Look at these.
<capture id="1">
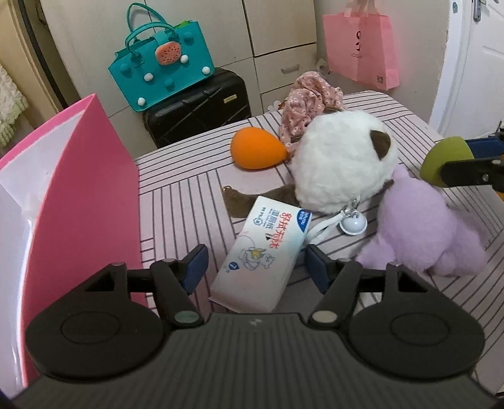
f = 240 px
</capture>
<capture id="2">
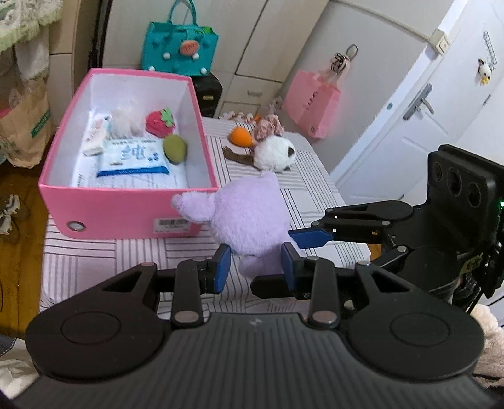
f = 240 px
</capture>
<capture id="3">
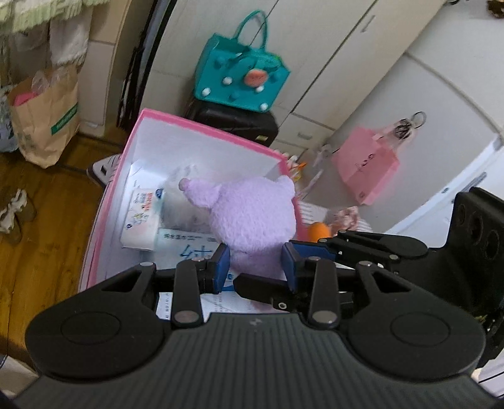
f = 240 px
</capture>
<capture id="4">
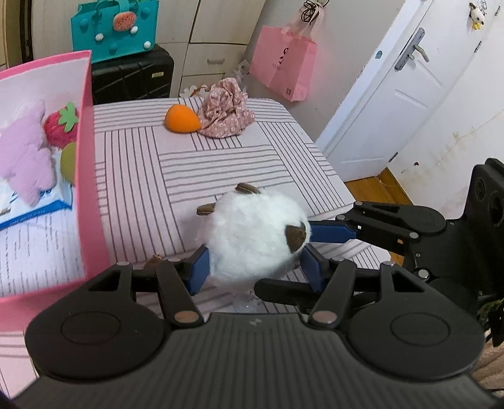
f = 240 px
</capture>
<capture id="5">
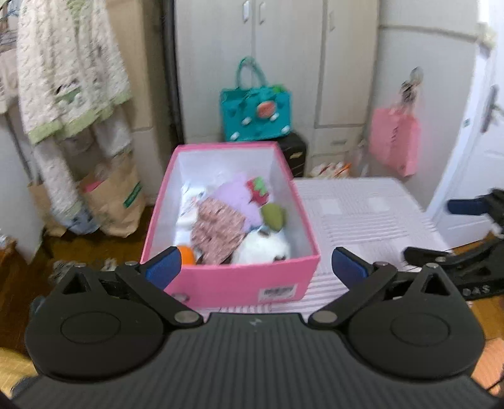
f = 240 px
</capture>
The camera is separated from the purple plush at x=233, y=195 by 15.9 inches.
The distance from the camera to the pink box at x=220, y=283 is 10.0 inches.
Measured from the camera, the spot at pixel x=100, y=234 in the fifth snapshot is 48.0 inches away.
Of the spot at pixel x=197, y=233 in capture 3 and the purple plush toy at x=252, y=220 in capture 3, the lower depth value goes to the purple plush toy at x=252, y=220 in capture 3.
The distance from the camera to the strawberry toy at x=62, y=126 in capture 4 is 8.3 inches.
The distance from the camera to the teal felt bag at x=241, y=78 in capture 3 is 28.2 inches.
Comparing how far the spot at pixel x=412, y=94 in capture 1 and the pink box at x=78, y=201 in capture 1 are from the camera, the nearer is the pink box at x=78, y=201 in capture 1.
